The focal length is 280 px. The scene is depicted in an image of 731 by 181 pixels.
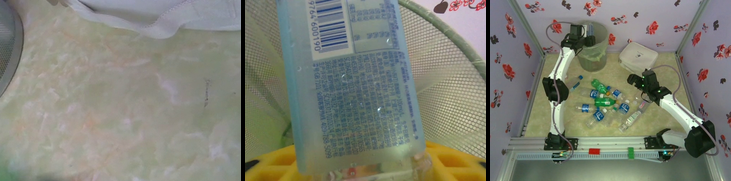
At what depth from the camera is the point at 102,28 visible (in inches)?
14.41

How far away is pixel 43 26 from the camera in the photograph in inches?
16.70

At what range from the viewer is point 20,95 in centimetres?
39.8

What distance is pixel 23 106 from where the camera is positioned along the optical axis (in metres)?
0.386

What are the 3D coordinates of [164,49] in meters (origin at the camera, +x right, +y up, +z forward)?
(0.046, 0.043, 0.313)

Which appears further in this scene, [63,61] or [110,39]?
[63,61]

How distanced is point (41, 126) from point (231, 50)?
0.239 metres

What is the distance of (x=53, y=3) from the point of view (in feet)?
1.136

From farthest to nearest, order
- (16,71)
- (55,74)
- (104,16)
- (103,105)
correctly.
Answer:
(16,71), (55,74), (103,105), (104,16)

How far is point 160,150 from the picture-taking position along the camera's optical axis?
275mm

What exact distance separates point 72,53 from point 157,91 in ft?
0.449

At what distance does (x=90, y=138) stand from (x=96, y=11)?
0.473 feet

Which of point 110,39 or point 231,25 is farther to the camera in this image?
point 110,39

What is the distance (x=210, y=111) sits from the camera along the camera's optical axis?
10.51 inches

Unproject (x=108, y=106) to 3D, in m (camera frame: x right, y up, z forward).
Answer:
(-0.014, -0.019, 0.319)

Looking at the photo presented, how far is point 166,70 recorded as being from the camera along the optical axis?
303 millimetres

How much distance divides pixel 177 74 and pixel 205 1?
0.077m

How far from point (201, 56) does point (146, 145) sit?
4.12 inches

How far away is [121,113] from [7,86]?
0.209 metres

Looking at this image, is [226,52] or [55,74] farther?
[55,74]

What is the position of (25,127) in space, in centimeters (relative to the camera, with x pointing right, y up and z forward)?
(-13.1, -5.0, 37.1)

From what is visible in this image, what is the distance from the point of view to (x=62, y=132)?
33.8 centimetres

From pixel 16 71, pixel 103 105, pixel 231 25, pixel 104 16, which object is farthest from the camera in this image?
pixel 16 71
